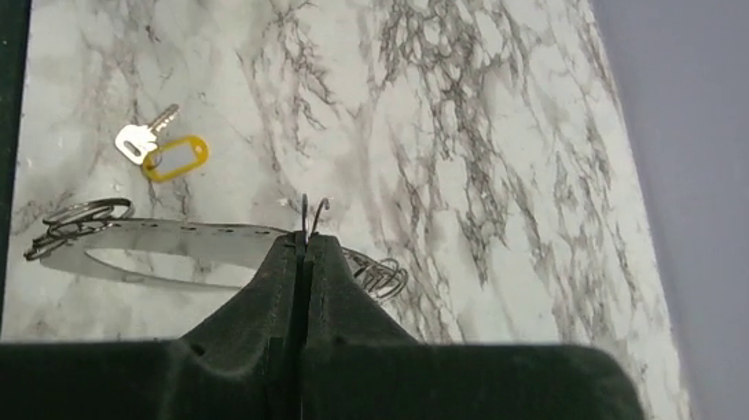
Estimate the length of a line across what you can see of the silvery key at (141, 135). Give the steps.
True span ≈ 4.7 cm
Endpoints: (123, 154), (170, 107)
Span in the image = sqrt((170 - 123)^2 + (154 - 107)^2) = 66 px
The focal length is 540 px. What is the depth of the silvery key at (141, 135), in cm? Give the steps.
Depth = focal length * true span / span in the image = 540 * 4.7 / 66 = 38.5 cm
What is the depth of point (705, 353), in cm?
63.1
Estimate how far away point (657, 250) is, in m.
0.681
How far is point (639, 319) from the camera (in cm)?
61.6
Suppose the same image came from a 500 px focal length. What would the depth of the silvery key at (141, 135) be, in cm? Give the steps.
Depth = focal length * true span / span in the image = 500 * 4.7 / 66 = 35.6 cm
